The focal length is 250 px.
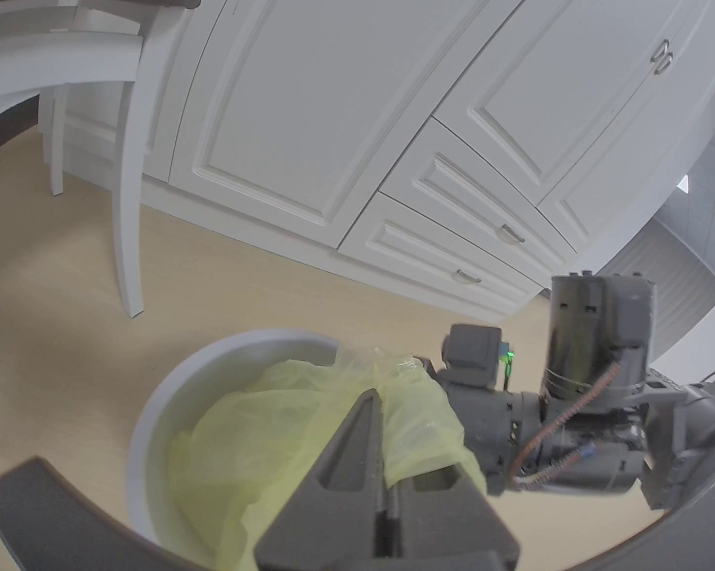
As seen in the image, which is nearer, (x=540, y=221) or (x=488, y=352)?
(x=488, y=352)

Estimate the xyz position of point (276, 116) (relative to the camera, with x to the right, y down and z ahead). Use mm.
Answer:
(-147, -287, 379)

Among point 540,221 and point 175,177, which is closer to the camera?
point 175,177

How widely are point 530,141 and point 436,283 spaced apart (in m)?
0.463

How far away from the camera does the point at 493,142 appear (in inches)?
16.99

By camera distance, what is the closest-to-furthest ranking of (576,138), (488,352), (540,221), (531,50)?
(488,352) < (531,50) < (576,138) < (540,221)

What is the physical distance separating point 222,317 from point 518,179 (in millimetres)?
698

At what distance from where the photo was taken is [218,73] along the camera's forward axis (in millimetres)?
310

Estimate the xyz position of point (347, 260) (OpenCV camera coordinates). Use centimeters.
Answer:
(-2.6, -6.3, 64.8)

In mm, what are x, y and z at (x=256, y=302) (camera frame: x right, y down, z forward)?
(-202, 37, 500)

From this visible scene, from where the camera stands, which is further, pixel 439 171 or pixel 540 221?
pixel 540 221

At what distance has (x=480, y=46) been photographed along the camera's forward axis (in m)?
0.294

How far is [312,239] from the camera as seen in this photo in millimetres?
583

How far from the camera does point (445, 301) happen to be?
825 mm

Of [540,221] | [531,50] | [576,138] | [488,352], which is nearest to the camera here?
[488,352]

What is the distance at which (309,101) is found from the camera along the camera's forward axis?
0.366 meters

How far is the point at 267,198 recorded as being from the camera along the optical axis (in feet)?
1.631

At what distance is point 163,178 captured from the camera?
42.9 cm

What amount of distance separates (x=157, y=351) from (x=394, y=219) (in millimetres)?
518

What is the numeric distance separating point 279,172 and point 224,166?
0.359ft

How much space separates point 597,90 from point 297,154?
2.256 ft

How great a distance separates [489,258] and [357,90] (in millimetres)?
568

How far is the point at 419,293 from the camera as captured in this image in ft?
2.541
